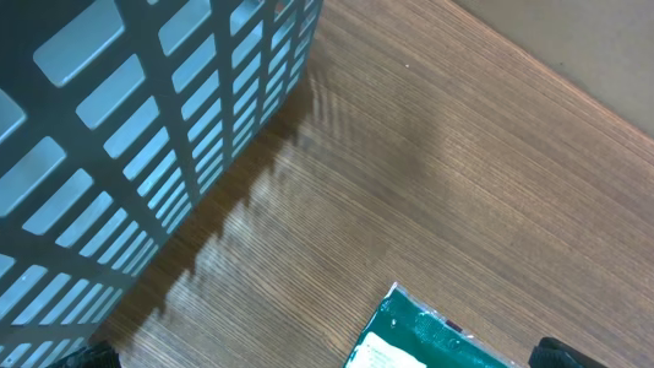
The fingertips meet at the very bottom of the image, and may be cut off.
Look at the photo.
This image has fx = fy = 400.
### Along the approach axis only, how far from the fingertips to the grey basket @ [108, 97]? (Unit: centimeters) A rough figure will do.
About 6 centimetres, forward only.

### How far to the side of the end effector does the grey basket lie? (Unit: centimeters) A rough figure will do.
Estimate: 7 centimetres to the left.

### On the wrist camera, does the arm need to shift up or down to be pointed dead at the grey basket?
Shift up, then it points at the grey basket.

